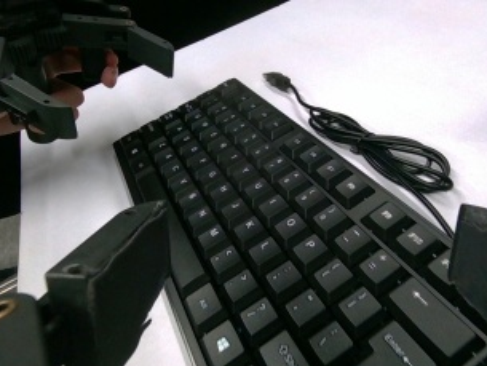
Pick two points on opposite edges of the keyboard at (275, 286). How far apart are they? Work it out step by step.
True size ~ 12.7 cm
Edges: (184, 337), (412, 211)
Size in the image = sqrt((412 - 184)**2 + (337 - 211)**2) = 260 px
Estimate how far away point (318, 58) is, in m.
0.361
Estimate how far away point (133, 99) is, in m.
0.392
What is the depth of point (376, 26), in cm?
38.2
